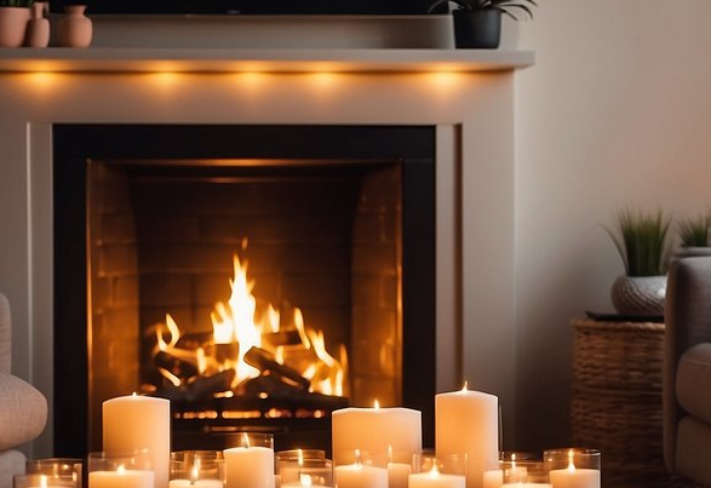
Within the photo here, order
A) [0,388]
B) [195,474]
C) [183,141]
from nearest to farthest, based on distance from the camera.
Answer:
[195,474], [0,388], [183,141]

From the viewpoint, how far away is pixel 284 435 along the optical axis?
11.8 ft

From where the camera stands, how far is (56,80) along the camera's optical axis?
366 centimetres

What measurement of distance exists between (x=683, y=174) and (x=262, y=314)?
1.20m

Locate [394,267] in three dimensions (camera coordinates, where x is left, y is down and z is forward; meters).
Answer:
(-0.10, 0.06, 3.76)

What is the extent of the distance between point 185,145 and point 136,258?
1.41 feet

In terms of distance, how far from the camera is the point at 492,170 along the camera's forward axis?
3.73m

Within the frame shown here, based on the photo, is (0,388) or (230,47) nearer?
(0,388)

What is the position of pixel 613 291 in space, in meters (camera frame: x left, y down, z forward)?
(-0.65, 0.12, 3.70)

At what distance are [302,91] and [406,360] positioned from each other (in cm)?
72

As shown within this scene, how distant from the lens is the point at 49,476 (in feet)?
6.94

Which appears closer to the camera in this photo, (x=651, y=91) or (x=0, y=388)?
(x=0, y=388)

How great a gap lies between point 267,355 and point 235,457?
5.26ft

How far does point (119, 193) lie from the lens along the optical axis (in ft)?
12.8

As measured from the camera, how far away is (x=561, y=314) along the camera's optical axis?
3967 millimetres

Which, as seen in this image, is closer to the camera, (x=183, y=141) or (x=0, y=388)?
(x=0, y=388)

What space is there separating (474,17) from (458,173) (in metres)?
0.39

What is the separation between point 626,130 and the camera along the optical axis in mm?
3982

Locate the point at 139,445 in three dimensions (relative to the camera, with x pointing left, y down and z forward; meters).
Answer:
(0.34, 0.31, 2.31)

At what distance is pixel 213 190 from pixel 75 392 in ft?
2.21

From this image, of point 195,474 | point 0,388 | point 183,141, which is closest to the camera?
point 195,474

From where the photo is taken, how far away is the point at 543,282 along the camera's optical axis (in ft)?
13.0

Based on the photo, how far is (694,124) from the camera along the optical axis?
400cm
